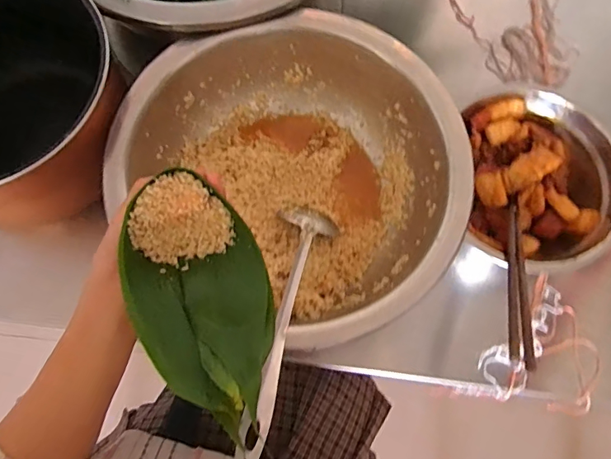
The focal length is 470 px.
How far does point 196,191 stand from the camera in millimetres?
331

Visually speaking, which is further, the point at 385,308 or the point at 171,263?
the point at 385,308

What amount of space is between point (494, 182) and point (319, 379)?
0.941ft

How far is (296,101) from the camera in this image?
20.95 inches

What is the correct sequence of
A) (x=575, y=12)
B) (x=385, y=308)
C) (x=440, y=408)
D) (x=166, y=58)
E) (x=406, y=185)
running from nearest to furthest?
(x=385, y=308) < (x=166, y=58) < (x=406, y=185) < (x=575, y=12) < (x=440, y=408)

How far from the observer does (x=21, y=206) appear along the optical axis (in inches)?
16.56

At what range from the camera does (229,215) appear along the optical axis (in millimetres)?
338

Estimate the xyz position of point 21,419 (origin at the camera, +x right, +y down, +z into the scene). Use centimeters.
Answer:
(-19.7, 13.1, 31.5)

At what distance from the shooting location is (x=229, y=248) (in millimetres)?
341

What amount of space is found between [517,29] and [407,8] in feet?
0.450

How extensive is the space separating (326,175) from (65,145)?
258mm

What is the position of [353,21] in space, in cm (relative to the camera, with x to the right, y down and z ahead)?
(4.8, -21.2, 47.8)

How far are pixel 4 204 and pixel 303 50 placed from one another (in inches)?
12.78

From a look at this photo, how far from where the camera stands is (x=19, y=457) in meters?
0.309

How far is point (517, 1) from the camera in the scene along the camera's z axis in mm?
602

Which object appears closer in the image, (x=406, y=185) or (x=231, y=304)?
(x=231, y=304)

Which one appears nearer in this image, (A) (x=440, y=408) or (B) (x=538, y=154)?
(B) (x=538, y=154)

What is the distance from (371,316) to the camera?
390 mm

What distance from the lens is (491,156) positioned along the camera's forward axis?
508 mm

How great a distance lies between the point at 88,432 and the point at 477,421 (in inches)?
34.30

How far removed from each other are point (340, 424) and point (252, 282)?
30.1 cm

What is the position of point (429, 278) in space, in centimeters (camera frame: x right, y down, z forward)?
(10.5, 4.2, 39.9)

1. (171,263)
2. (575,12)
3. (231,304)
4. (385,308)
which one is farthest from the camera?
(575,12)
